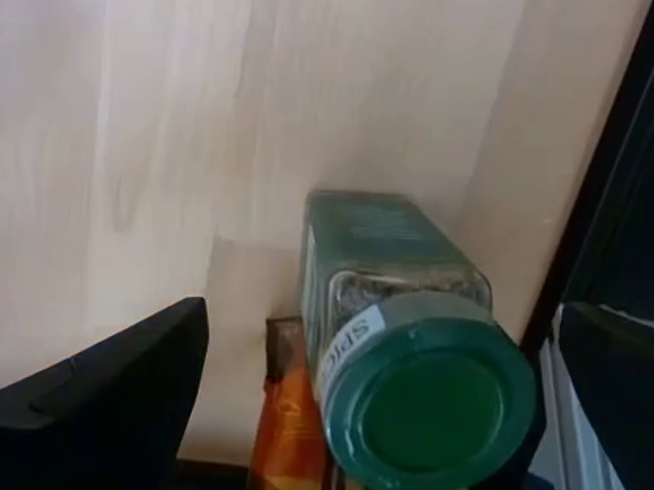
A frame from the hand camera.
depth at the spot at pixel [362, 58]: 7.4 inches.
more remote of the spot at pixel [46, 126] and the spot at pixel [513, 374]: The spot at pixel [46, 126].
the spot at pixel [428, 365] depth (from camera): 4.4 inches.
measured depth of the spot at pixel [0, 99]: 7.0 inches.
